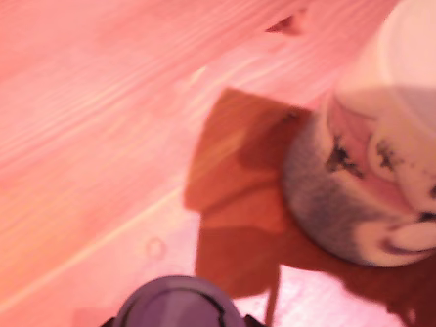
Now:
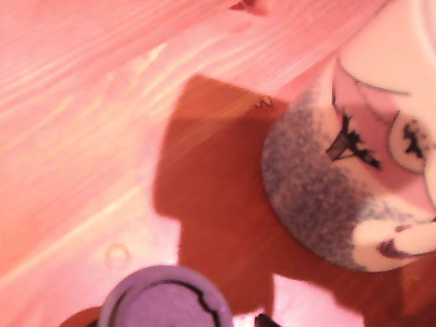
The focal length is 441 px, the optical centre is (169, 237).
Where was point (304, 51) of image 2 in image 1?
[334, 66]
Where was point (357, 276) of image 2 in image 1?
[367, 270]
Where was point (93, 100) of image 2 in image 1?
[142, 118]
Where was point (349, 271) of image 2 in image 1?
[361, 266]
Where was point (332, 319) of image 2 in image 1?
[339, 307]
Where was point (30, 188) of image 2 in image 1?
[90, 192]
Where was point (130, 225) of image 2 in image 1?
[167, 222]
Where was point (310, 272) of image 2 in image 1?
[322, 266]
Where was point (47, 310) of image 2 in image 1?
[99, 287]
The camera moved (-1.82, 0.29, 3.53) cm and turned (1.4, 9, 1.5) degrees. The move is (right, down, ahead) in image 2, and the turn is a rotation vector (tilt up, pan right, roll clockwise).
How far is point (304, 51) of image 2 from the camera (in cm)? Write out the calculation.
In image 1: (334, 66)
Lens distortion: small
Without the rotation = (334, 66) rotated by (-1.4, -9, -1.5) degrees = (254, 82)
Shift in x = 254 - 304 = -50 px
Pixels from centre = 254 - 169 = 85 px
Depth = (focal length * move right - pixels from centre * move ahead) / shift = (441 * (-1.82) - 85 * 3.53) / (-50) = (-802.62 - 300.05) / (-50) = -1102.67 / (-50) = 22.1 cm
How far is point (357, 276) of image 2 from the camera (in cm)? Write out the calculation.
In image 1: (367, 270)
Lens distortion: small
Without the rotation = (367, 270) rotated by (-1.4, -9, -1.5) degrees = (290, 275)
Shift in x = 290 - 357 = -67 px
Pixels from centre = 290 - 169 = 121 px
Depth = (focal length * move right - pixels from centre * move ahead) / shift = (441 * (-1.82) - 121 * 3.53) / (-67) = (-802.62 - 427.13) / (-67) = -1229.75 / (-67) = 18.4 cm
